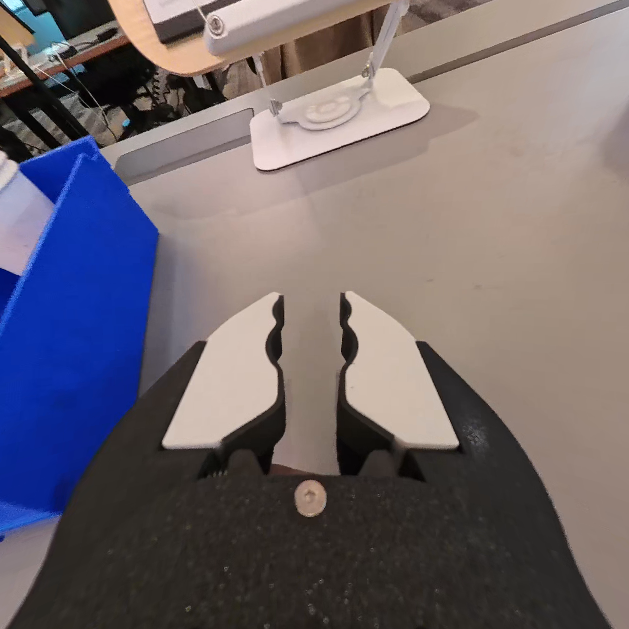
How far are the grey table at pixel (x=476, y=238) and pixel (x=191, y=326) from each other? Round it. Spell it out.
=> twenty-five centimetres
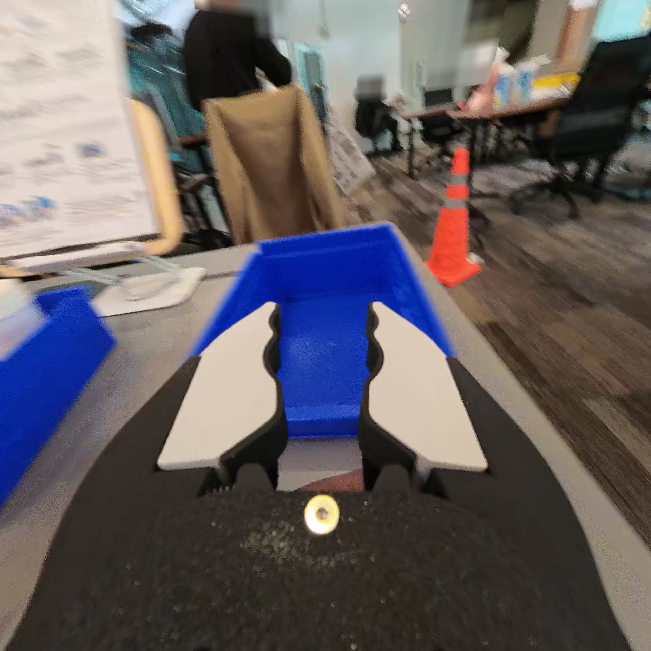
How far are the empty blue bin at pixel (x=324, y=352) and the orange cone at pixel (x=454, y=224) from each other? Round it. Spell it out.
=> one hundred fifty-eight centimetres
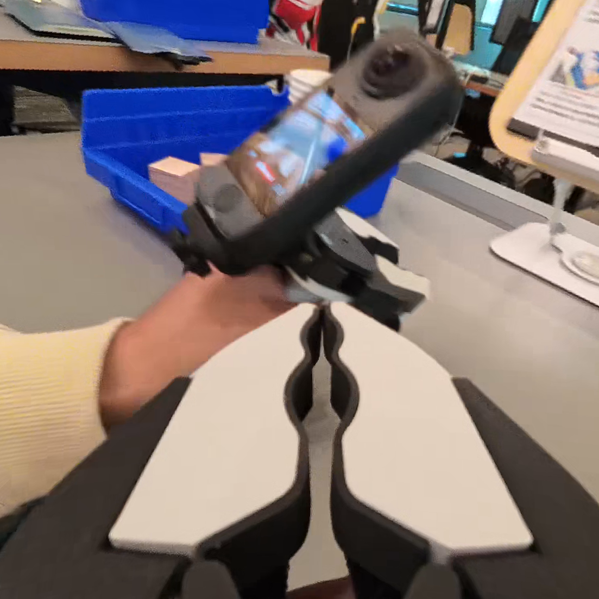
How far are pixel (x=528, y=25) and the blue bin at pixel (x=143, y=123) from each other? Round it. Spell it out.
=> three hundred thirty centimetres
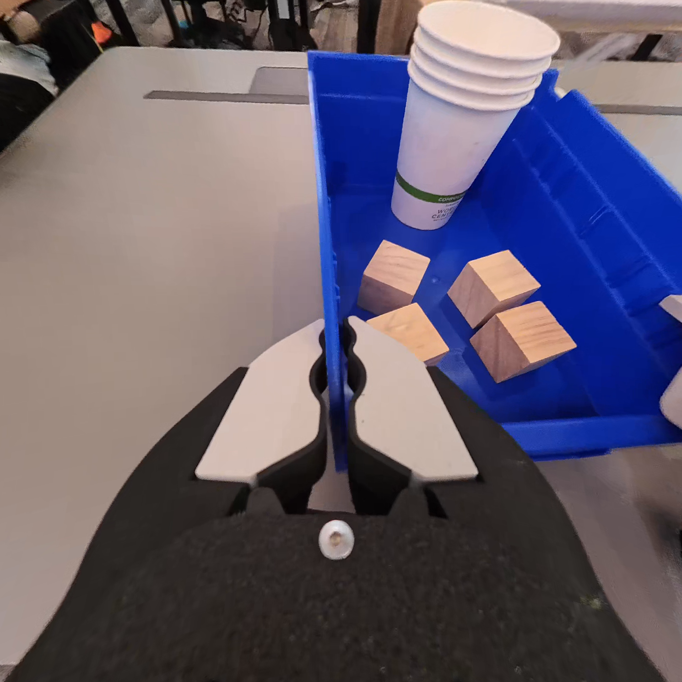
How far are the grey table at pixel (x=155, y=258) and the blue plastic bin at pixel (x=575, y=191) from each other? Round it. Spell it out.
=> thirty-six centimetres
